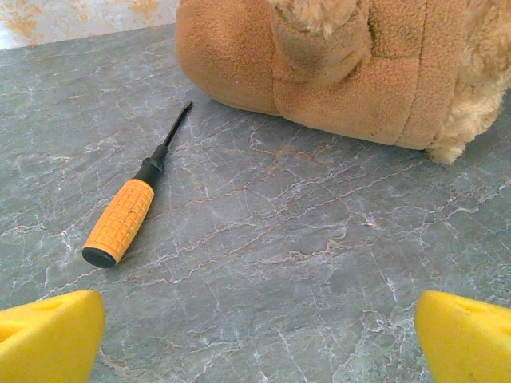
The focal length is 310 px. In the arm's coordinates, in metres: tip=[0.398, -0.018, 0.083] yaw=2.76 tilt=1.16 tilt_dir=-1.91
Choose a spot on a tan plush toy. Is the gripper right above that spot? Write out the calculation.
Tan plush toy: pixel (335, 72)
Spot straight below the gripper: (273, 359)
Gap right in the image ≈ 0.041 m
Gap up in the image ≈ 0.122 m
Image right, in the arm's axes = (cos(yaw), sin(yaw)) = (cos(2.76), sin(2.76)) = (-0.928, 0.372)
Image up, in the arm's axes = (-sin(yaw), cos(yaw)) = (-0.372, -0.928)
Move = gap right × image right + gap up × image up = 0.041 × (-0.928, 0.372) + 0.122 × (-0.372, -0.928) = (-0.083, -0.098) m
Target = tip + move = (0.398, -0.018) + (-0.083, -0.098) = (0.315, -0.116) m
Length of the move = √((-0.083)² + (-0.098)²) = 0.128 m
Lined up (within 0.02 m)? 0.128 ≥ 0.02, so no
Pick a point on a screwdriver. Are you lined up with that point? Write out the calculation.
Screwdriver: pixel (120, 222)
Spot straight below the gripper: (273, 359)
Gap right in the image ≈ -0.084 m
Gap up in the image ≈ 0.067 m
Image right, in the arm's axes = (cos(yaw), sin(yaw)) = (cos(2.76), sin(2.76)) = (-0.928, 0.372)
Image up, in the arm's axes = (-sin(yaw), cos(yaw)) = (-0.372, -0.928)
Move = gap right × image right + gap up × image up = -0.084 × (-0.928, 0.372) + 0.067 × (-0.372, -0.928) = (0.053, -0.093) m
Target = tip + move = (0.398, -0.018) + (0.053, -0.093) = (0.451, -0.111) m
Length of the move = √(0.053² + (-0.093)²) = 0.107 m
Lined up (within 0.02 m)? 0.107 ≥ 0.02, so no
